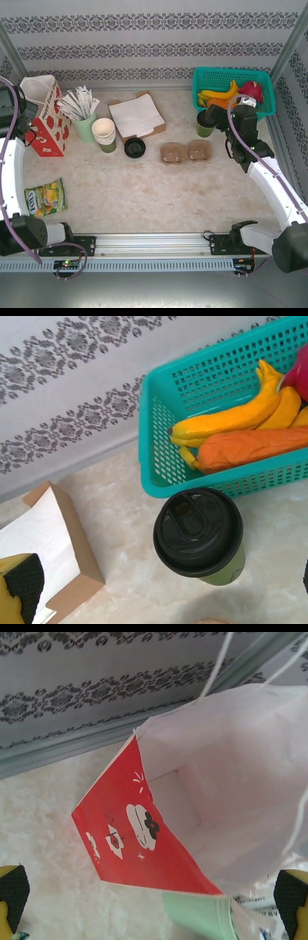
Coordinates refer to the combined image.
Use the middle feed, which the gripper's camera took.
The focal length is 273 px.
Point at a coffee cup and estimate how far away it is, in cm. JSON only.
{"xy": [198, 532], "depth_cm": 24.9}
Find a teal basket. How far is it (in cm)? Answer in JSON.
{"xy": [158, 434], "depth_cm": 40.5}
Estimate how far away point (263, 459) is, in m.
0.29
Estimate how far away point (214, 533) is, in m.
0.24
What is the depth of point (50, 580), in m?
0.37
